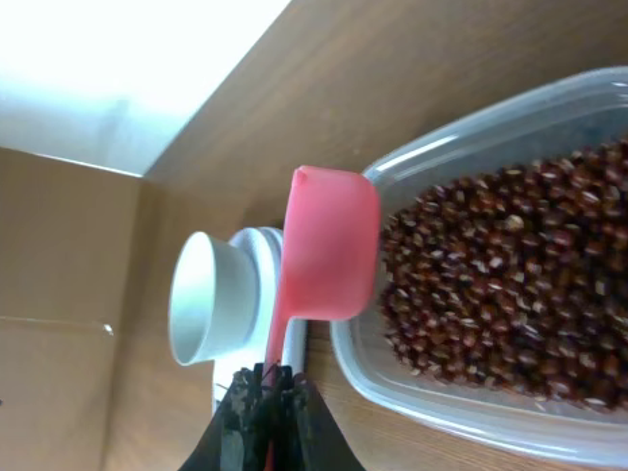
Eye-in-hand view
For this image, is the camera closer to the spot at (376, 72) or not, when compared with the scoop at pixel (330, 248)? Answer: no
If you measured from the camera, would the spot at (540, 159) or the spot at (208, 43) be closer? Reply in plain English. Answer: The spot at (540, 159) is closer.
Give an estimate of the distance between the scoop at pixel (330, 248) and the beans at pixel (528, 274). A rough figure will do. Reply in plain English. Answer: Straight line: 0.10 m.
